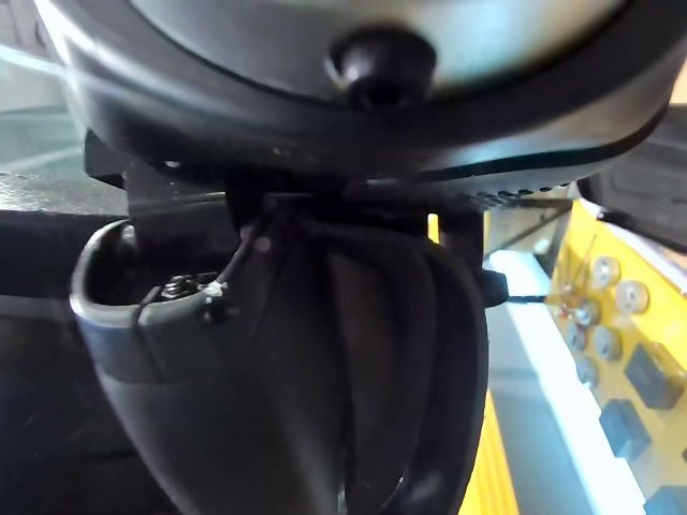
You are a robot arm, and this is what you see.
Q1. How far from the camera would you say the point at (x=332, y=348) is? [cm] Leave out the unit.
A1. 8.2

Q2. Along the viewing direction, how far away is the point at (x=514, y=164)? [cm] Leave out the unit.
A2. 6.1

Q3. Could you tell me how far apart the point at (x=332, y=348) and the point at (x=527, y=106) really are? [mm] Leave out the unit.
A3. 64

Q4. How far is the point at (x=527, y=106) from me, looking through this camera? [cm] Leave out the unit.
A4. 5.0

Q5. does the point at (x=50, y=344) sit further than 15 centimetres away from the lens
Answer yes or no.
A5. No

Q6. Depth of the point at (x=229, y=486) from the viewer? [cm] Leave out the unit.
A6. 7.0

